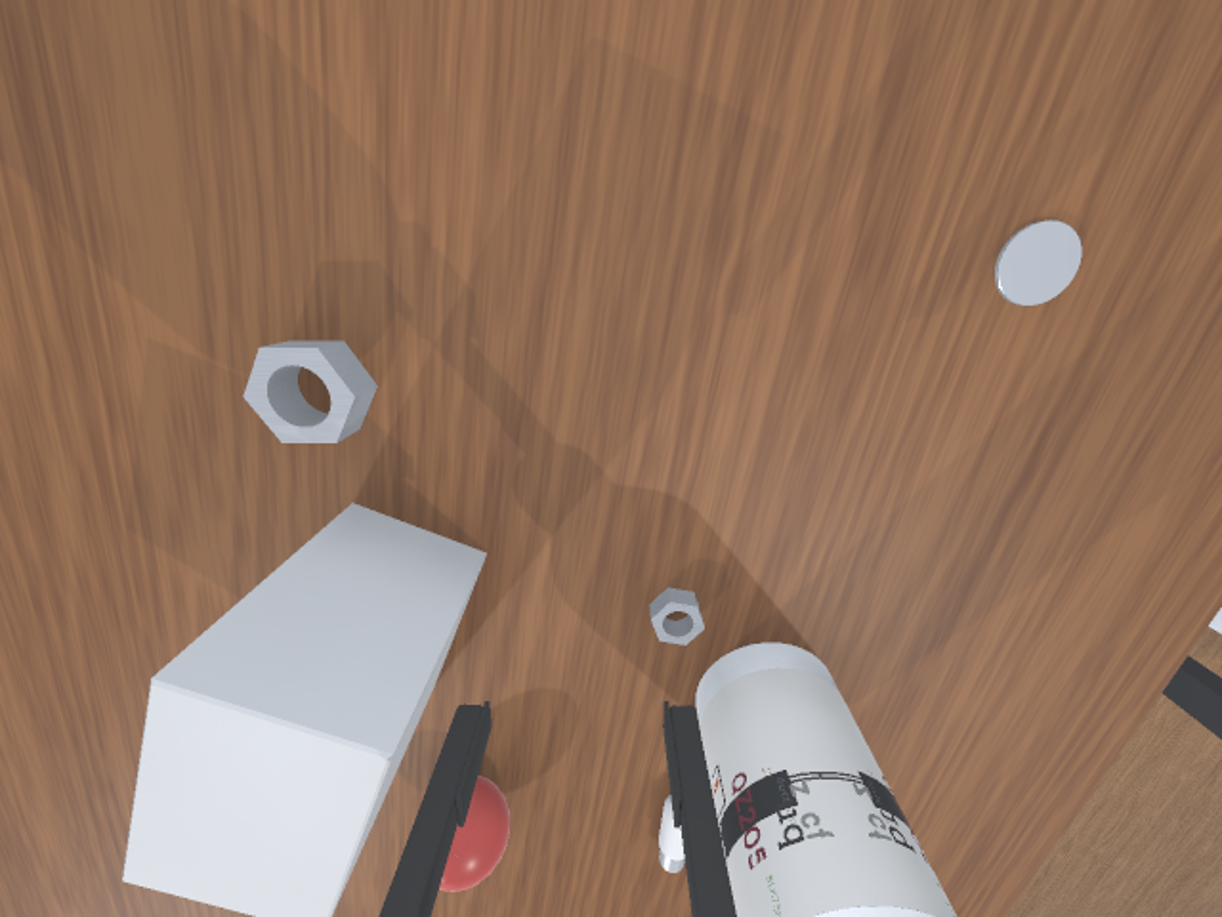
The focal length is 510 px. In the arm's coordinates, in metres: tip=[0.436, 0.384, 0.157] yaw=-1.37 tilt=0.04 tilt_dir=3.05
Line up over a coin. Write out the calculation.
Coin: pixel (1037, 262)
Where the gripper would land: (590, 573)
Offset right in the image ≈ 0.145 m
Offset up in the image ≈ 0.120 m
Image right, in the arm's axes = (cos(yaw), sin(yaw)) = (cos(-1.37), sin(-1.37)) = (0.199, -0.980)
Image up, in the arm's axes = (-sin(yaw), cos(yaw)) = (0.980, 0.199)
Move = offset right * image right + offset up * image up = 0.145 * (0.199, -0.980) + 0.120 * (0.980, 0.199) = (0.146, -0.118) m
Target = tip + move = (0.436, 0.384) + (0.146, -0.118) = (0.582, 0.266) m
Length of the move = sqrt(0.146^2 + (-0.118)^2) = 0.188 m
Lined up already (within 0.02 m)? 0.188 >= 0.02, so no
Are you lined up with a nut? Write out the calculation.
Nut: pixel (682, 625)
Where the gripper would land: (590, 573)
Offset right in the image ≈ 0.038 m
Offset up in the image ≈ -0.022 m
Image right, in the arm's axes = (cos(yaw), sin(yaw)) = (cos(-1.37), sin(-1.37)) = (0.199, -0.980)
Image up, in the arm's axes = (-sin(yaw), cos(yaw)) = (0.980, 0.199)
Move = offset right * image right + offset up * image up = 0.038 * (0.199, -0.980) + (-0.022) * (0.980, 0.199) = (-0.014, -0.042) m
Target = tip + move = (0.436, 0.384) + (-0.014, -0.042) = (0.422, 0.342) m
Length of the move = sqrt((-0.014)^2 + (-0.042)^2) = 0.044 m
Lined up (within 0.02 m)? 0.044 >= 0.02, so no
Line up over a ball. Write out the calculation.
Ball: pixel (478, 839)
Where the gripper would land: (590, 573)
Offset right in the image ≈ -0.047 m
Offset up in the image ≈ -0.109 m
Image right, in the arm's axes = (cos(yaw), sin(yaw)) = (cos(-1.37), sin(-1.37)) = (0.199, -0.980)
Image up, in the arm's axes = (-sin(yaw), cos(yaw)) = (0.980, 0.199)
Move = offset right * image right + offset up * image up = -0.047 * (0.199, -0.980) + (-0.109) * (0.980, 0.199) = (-0.116, 0.024) m
Target = tip + move = (0.436, 0.384) + (-0.116, 0.024) = (0.320, 0.408) m
Length of the move = sqrt((-0.116)^2 + 0.024^2) = 0.118 m
Lined up already (within 0.02 m)? 0.118 >= 0.02, so no
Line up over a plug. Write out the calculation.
Plug: pixel (671, 841)
Where the gripper would land: (590, 573)
Offset right in the image ≈ 0.038 m
Offset up in the image ≈ -0.137 m
Image right, in the arm's axes = (cos(yaw), sin(yaw)) = (cos(-1.37), sin(-1.37)) = (0.199, -0.980)
Image up, in the arm's axes = (-sin(yaw), cos(yaw)) = (0.980, 0.199)
Move = offset right * image right + offset up * image up = 0.038 * (0.199, -0.980) + (-0.137) * (0.980, 0.199) = (-0.127, -0.065) m
Target = tip + move = (0.436, 0.384) + (-0.127, -0.065) = (0.309, 0.319) m
Length of the move = sqrt((-0.127)^2 + (-0.065)^2) = 0.143 m
Lined up already (within 0.02 m)? 0.143 >= 0.02, so no
